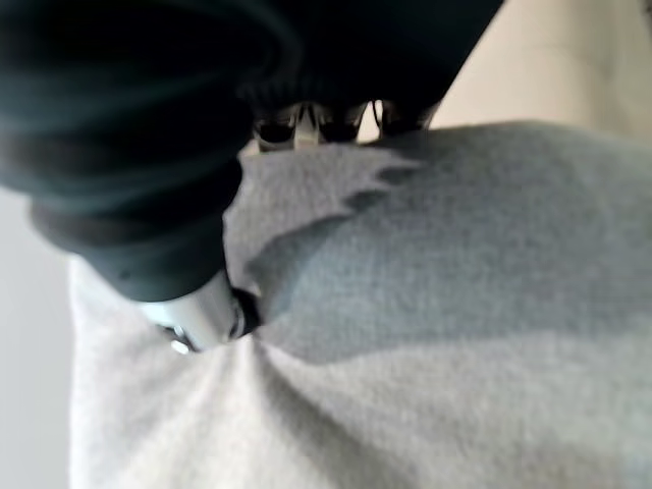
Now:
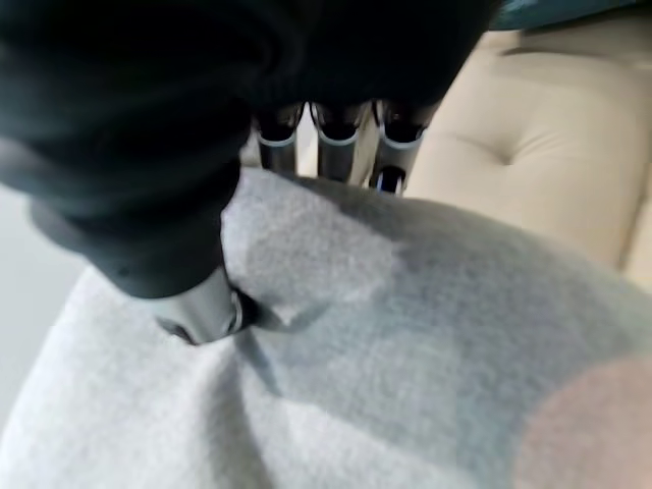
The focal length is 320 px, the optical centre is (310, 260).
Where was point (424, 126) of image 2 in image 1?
on the gripper
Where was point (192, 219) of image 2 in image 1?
on the gripper
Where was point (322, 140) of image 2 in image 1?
on the gripper
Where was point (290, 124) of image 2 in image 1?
on the gripper
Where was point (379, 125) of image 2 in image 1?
on the gripper
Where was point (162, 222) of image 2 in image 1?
on the gripper
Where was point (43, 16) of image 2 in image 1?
on the gripper
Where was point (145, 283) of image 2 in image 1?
on the gripper
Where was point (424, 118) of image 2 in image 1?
on the gripper
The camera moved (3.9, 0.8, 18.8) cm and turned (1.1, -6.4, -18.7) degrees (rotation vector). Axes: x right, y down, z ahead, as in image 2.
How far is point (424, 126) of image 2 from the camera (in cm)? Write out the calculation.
In image 1: it moves with the camera, so can't triangulate
Depth by eye: about 11.4 cm
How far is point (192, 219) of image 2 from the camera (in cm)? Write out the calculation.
In image 1: it moves with the camera, so can't triangulate
Depth by eye: about 6.1 cm
